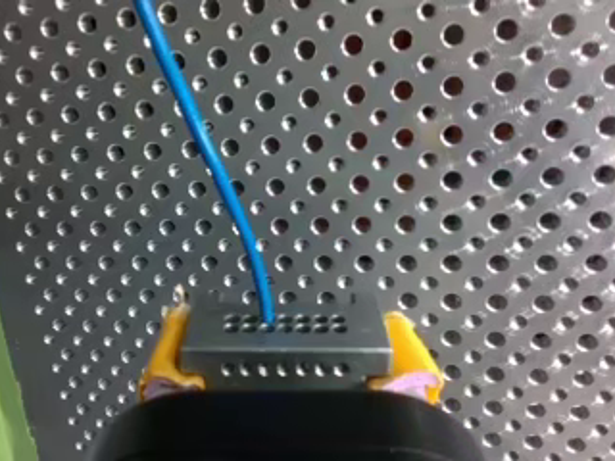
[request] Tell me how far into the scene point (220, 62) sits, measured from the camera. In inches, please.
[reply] 10.4
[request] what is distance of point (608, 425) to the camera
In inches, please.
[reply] 11.5
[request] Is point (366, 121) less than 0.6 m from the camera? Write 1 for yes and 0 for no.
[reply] 1
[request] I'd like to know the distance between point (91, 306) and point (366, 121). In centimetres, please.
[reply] 18.6
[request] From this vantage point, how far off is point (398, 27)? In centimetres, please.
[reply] 24.1
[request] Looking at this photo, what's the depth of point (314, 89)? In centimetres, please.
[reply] 25.7
